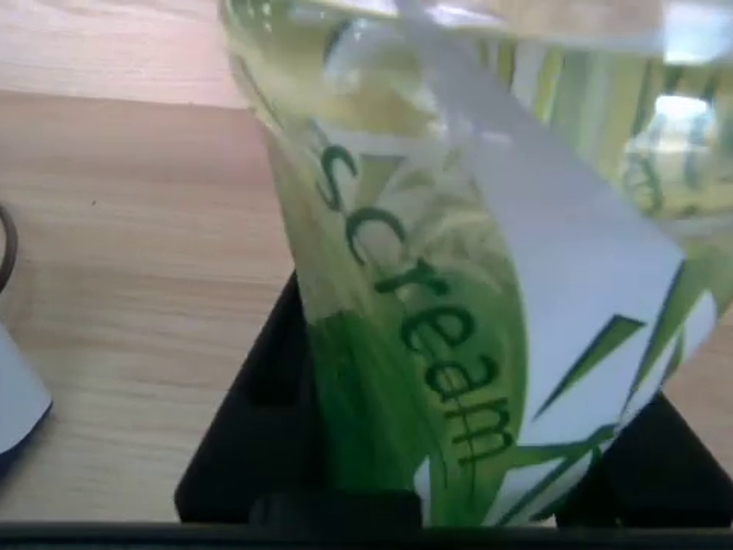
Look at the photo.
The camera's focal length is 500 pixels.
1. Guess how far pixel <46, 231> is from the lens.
about 25.5 centimeters
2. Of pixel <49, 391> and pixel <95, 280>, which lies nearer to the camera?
pixel <49, 391>
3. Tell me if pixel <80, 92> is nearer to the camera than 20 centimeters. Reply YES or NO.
NO
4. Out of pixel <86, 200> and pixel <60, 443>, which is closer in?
pixel <60, 443>
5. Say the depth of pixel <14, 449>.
about 16.3 centimeters
